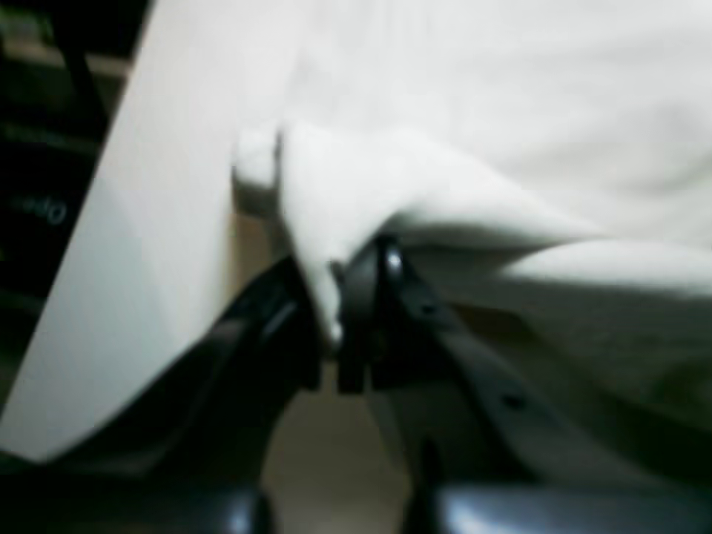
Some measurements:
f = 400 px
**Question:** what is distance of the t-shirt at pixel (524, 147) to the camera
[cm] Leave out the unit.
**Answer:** 25.3

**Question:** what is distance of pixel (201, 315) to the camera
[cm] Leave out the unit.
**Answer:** 27.5

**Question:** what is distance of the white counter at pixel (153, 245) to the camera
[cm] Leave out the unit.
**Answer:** 29.0

